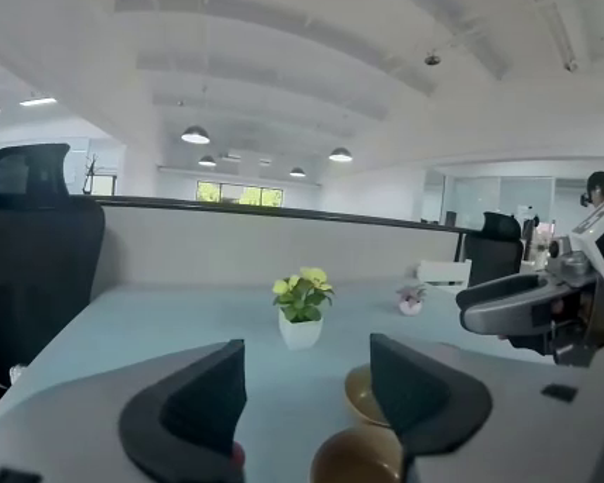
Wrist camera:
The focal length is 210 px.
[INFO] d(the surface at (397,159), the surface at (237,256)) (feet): 15
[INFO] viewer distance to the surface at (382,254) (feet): 3
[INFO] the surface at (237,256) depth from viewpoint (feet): 2
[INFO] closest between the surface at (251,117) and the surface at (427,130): surface at (427,130)
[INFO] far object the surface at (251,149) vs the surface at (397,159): surface at (251,149)
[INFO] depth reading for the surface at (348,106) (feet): 13
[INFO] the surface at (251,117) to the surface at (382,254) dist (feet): 16
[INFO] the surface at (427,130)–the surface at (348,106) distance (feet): 5
